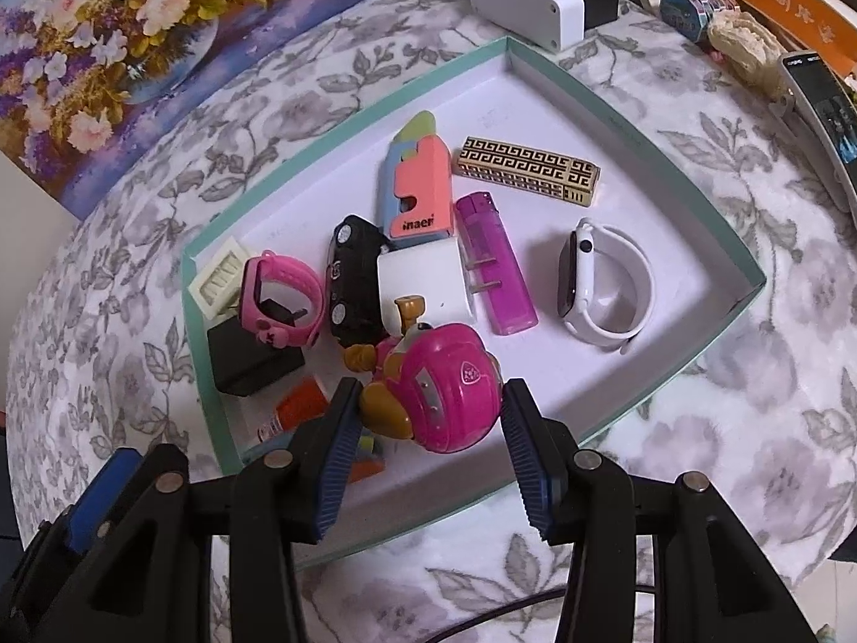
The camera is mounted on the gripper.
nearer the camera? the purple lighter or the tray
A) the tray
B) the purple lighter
B) the purple lighter
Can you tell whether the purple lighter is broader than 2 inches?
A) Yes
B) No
B) No
